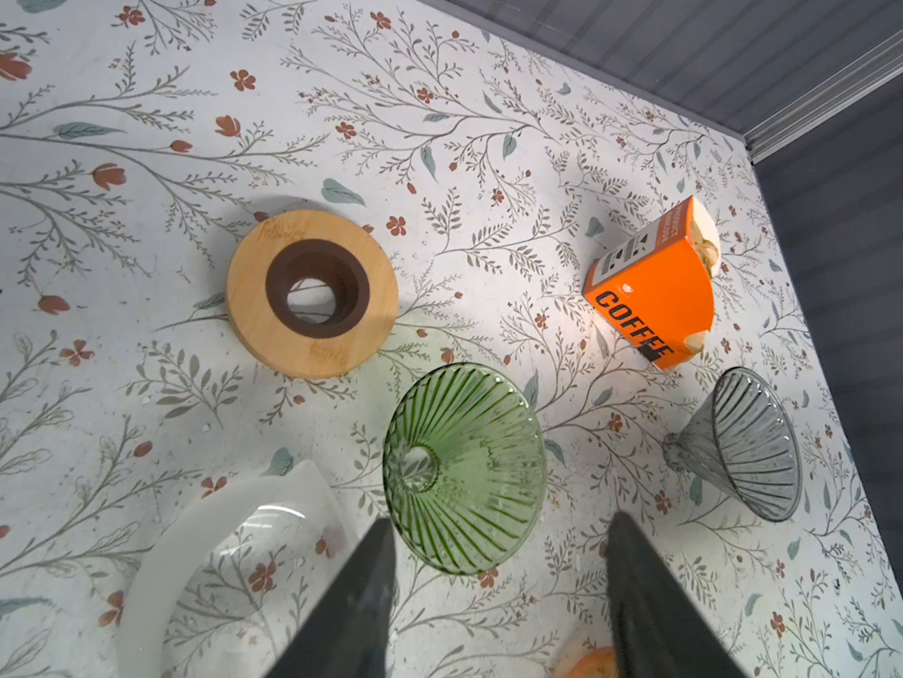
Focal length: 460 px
Question: I want to add a text label beside the grey dripper on its side away from the gripper. Should it go to the left or right of the grey dripper? Format: JSON
Answer: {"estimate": "right"}

Question: Suppose a camera move to centre the grey dripper is too large. Which side of centre will the grey dripper end up on, left or right? Format: JSON
Answer: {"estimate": "left"}

Question: Which border of the image, left or right, is farther from the coffee filters? Format: JSON
Answer: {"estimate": "left"}

